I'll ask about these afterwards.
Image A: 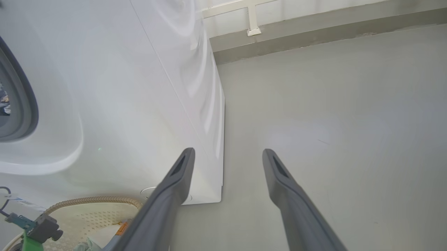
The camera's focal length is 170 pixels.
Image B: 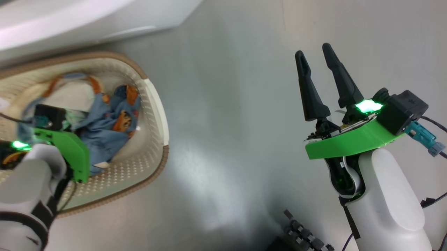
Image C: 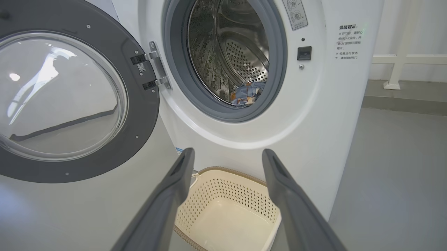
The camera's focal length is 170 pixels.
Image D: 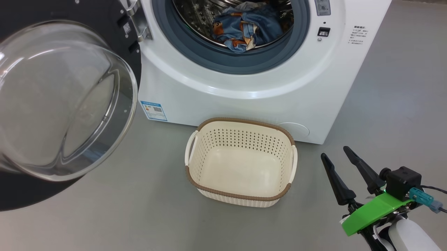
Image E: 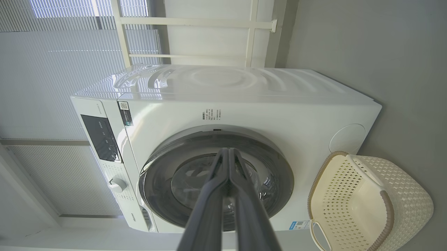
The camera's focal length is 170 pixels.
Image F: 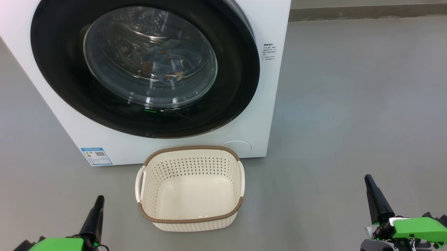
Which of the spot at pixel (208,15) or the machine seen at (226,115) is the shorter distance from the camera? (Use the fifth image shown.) the machine seen at (226,115)
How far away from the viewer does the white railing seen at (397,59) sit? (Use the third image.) Maybe 76.2 cm.
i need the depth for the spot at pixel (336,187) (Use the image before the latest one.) It's about 51.8 cm away.
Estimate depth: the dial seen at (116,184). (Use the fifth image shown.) Around 51.8 cm.
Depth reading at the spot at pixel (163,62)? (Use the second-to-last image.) It's roughly 116.6 cm from the lens.
